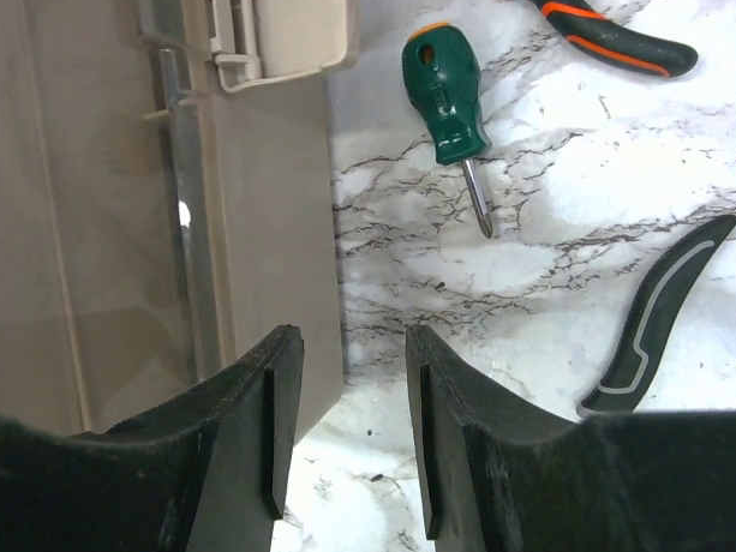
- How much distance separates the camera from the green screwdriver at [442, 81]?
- Maybe 8.0 inches.
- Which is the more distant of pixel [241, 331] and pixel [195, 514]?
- My answer is pixel [241, 331].
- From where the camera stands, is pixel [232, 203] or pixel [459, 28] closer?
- The closer one is pixel [232, 203].
